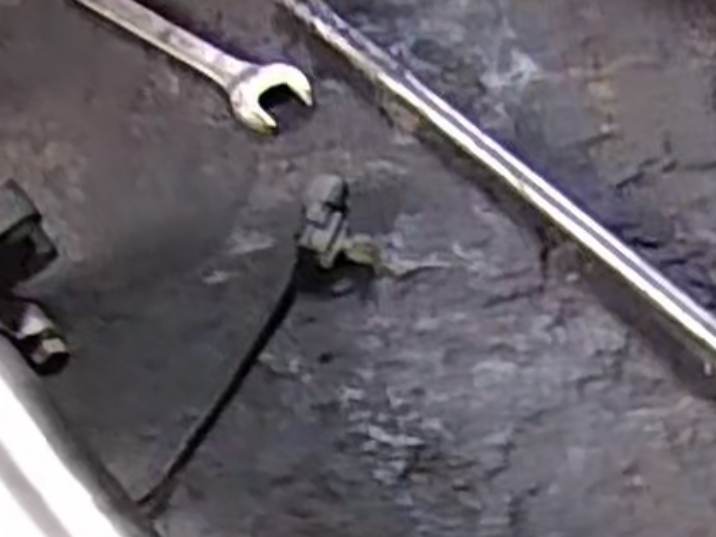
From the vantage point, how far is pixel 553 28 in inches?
26.05

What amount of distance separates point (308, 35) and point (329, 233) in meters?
0.124

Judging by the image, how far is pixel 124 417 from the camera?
55.0cm

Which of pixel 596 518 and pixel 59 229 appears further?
pixel 59 229

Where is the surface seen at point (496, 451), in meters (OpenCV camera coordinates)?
(0.058, 0.077, 0.540)

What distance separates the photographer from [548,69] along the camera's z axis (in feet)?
2.138

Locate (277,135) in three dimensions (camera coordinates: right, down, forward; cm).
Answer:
(-3.8, -6.3, 63.1)

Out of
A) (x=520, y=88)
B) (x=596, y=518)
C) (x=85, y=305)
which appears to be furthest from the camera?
(x=520, y=88)

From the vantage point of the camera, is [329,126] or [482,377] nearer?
[482,377]

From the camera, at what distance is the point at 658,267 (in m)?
0.579

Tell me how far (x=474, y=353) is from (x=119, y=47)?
245mm

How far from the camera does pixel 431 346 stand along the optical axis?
0.567 m

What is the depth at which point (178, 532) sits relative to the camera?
51.8cm

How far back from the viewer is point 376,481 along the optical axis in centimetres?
53.1

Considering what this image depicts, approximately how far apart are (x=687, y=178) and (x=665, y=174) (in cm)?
1.0

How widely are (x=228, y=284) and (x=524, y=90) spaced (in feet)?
0.582

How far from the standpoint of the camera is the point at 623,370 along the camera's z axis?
0.559 metres

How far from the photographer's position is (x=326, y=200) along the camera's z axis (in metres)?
0.585

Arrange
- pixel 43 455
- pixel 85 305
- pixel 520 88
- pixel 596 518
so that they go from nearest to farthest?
pixel 43 455 < pixel 596 518 < pixel 85 305 < pixel 520 88

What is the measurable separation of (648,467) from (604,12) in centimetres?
24.6

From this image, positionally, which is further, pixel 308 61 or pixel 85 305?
pixel 308 61

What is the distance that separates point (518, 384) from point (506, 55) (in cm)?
18.3

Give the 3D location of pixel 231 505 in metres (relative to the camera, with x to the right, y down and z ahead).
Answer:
(-0.052, 0.097, 0.528)
